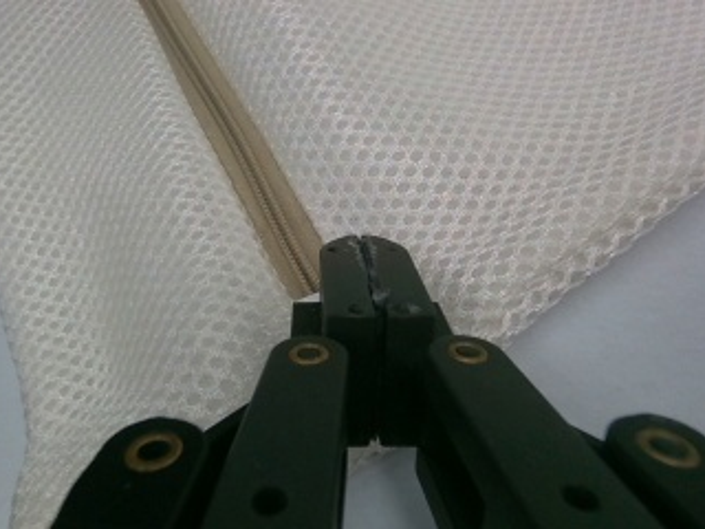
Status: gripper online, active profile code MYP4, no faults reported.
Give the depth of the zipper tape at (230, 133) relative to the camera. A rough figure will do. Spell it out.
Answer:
thirteen centimetres
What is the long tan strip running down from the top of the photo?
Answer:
It is a zipper sewn into the mesh fabric.
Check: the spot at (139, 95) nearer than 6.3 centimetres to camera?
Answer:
no
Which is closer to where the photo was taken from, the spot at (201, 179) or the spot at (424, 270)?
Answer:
the spot at (424, 270)
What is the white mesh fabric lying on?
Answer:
A pale, plain surface
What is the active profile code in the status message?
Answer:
MYP4
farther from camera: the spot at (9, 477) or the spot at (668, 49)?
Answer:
the spot at (668, 49)
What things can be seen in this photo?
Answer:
A white mesh bag or cloth, a tan zipper, a black gripper and a pale surface
